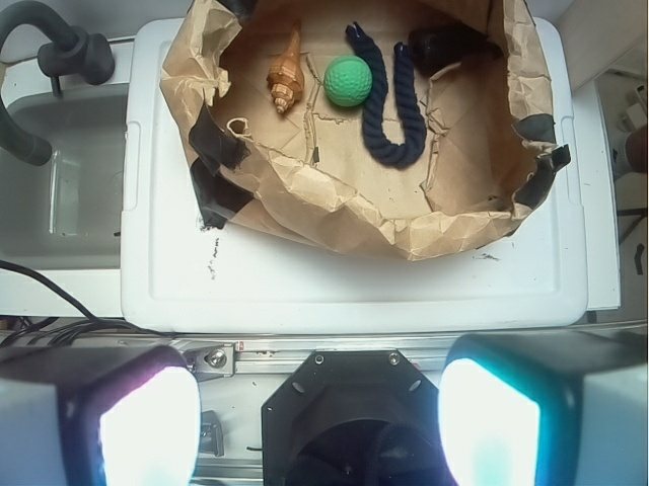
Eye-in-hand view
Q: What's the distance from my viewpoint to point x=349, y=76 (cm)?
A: About 28.7 centimetres from the camera.
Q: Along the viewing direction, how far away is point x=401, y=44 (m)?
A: That's 0.306 metres.
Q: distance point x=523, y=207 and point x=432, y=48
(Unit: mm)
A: That's roughly 187 millimetres.
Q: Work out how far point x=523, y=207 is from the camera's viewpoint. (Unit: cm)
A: Its depth is about 18.4 centimetres.
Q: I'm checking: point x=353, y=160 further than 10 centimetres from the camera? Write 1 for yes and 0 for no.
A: 1
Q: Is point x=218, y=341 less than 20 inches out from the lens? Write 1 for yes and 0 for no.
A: 1
